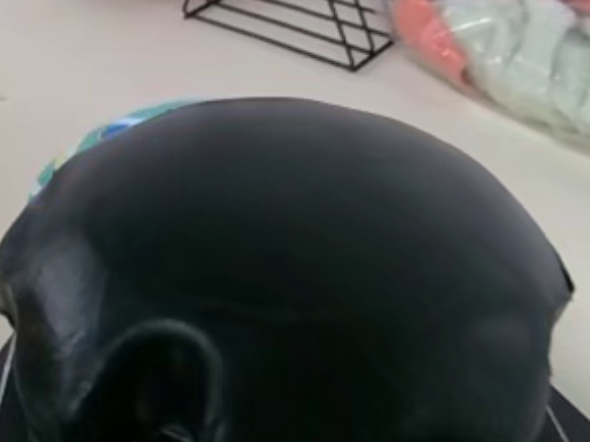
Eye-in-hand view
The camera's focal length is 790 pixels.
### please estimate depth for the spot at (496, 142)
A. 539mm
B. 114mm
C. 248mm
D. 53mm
A.

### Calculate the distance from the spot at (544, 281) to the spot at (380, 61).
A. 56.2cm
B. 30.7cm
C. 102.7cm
A.

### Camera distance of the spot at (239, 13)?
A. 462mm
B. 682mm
B.

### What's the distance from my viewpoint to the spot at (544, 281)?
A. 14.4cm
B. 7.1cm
B.

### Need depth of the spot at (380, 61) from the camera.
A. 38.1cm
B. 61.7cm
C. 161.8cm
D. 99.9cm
B.

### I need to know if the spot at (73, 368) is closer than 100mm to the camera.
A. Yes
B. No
A.

